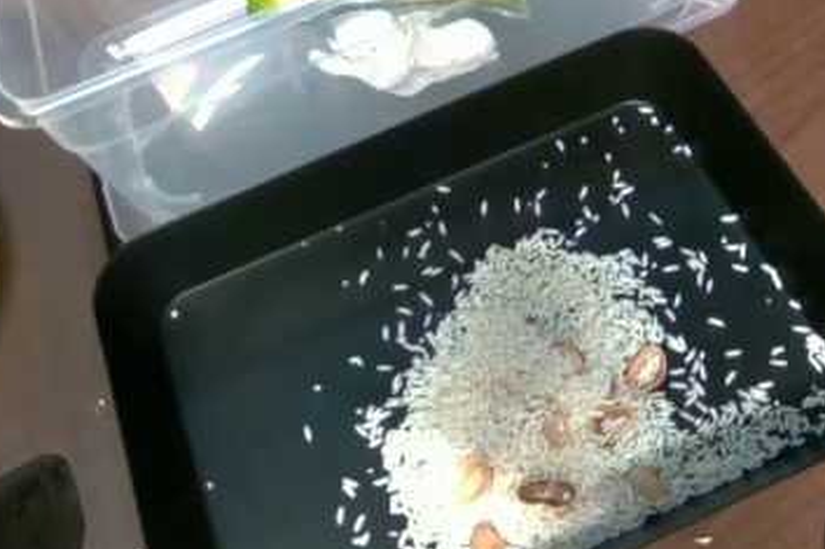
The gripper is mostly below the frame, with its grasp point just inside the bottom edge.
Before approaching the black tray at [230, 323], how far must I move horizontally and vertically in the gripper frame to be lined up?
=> left 9.4 centimetres, down 9.4 centimetres
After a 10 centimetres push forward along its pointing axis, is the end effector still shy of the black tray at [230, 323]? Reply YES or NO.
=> YES
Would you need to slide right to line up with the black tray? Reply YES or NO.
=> NO
